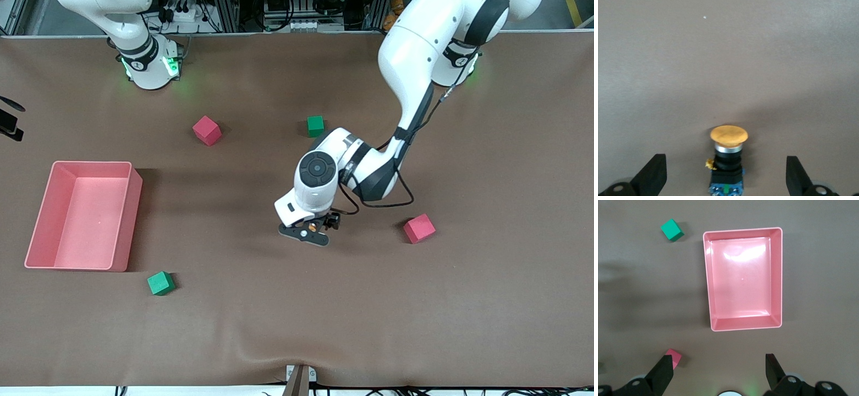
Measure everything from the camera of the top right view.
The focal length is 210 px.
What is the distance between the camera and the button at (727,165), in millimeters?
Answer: 212 millimeters.
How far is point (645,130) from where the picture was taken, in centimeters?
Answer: 23.9 centimeters.
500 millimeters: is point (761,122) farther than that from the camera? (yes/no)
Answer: No.
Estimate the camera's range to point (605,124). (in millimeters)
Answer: 239 millimeters.
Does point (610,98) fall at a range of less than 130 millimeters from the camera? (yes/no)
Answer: No.
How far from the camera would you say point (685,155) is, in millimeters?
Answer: 242 millimeters.
